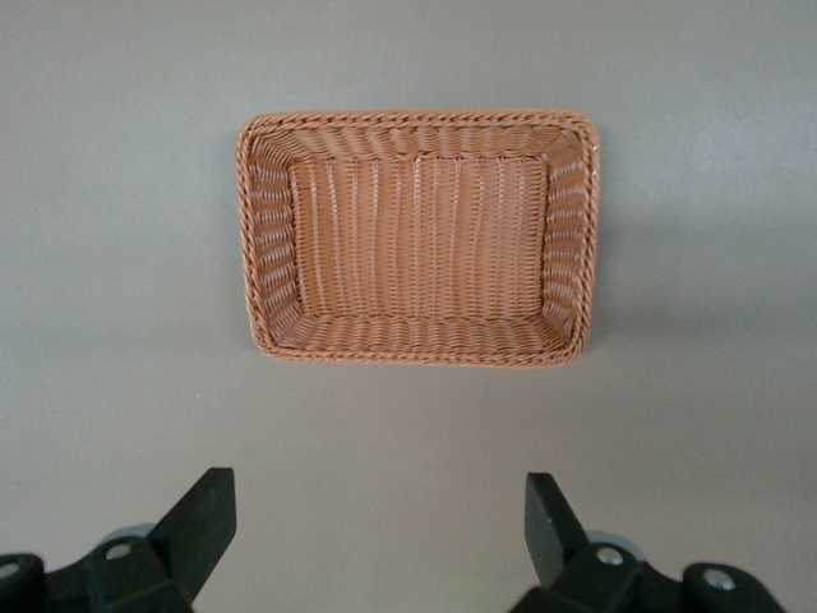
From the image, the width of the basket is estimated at 24.1 centimetres.
